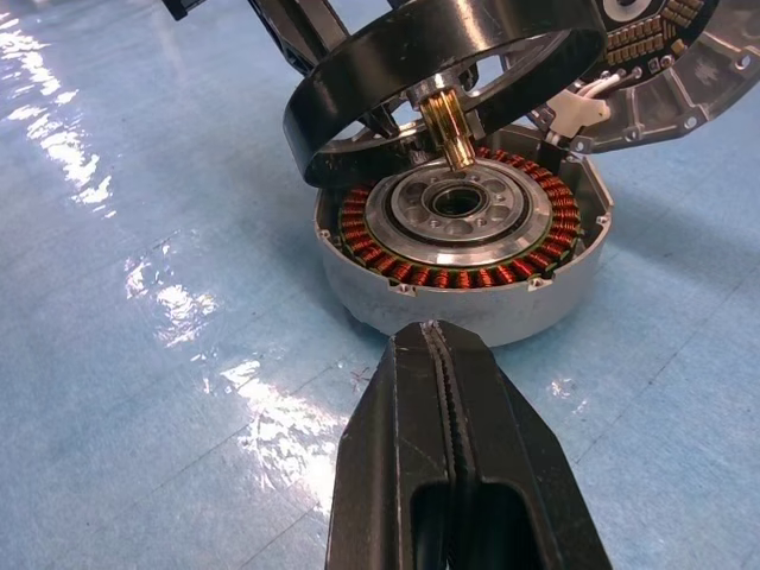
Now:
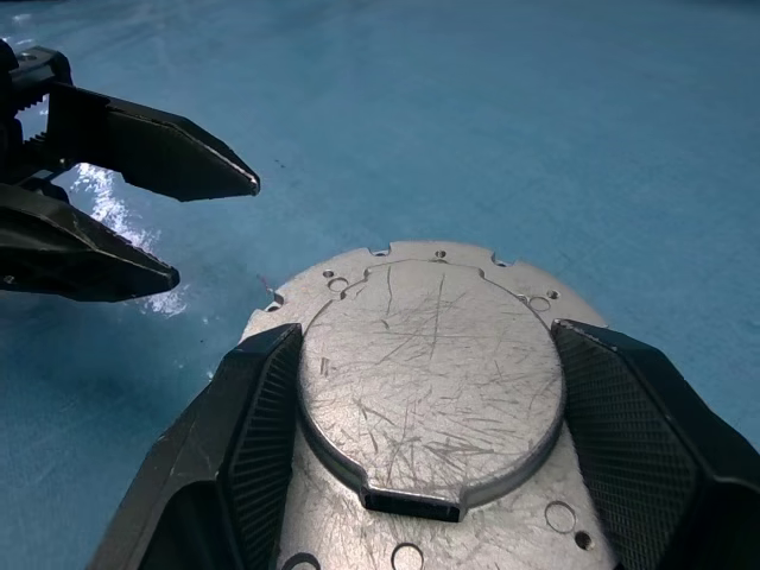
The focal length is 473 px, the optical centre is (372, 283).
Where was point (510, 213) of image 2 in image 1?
hidden
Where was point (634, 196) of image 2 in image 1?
hidden
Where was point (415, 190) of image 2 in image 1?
hidden
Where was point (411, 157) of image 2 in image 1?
hidden
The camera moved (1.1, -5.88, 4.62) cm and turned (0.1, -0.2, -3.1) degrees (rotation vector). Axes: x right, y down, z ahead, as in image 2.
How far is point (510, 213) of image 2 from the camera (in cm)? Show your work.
Same point in image 1: hidden, so can't triangulate
Estimated depth ≈ 21.0 cm
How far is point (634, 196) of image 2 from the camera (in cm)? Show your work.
Same point in image 1: hidden, so can't triangulate
Estimated depth ≈ 21.2 cm
